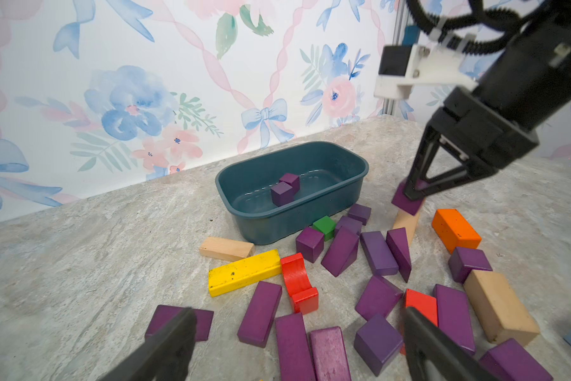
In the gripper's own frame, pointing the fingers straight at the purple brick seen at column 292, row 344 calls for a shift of 7 millimetres left and 120 millimetres down.
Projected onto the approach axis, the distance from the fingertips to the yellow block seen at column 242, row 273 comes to 131 millimetres.
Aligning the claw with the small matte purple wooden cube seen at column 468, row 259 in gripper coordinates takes 194 millimetres right and 87 millimetres down.
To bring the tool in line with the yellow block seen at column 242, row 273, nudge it left.
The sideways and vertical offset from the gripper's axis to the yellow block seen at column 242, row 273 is 72 millimetres left and 113 millimetres down.
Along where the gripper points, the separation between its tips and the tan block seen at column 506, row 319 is 62 millimetres.
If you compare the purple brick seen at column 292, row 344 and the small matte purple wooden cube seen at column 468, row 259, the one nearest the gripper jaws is the purple brick.
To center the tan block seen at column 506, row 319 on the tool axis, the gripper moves 187 millimetres right and 95 millimetres down.
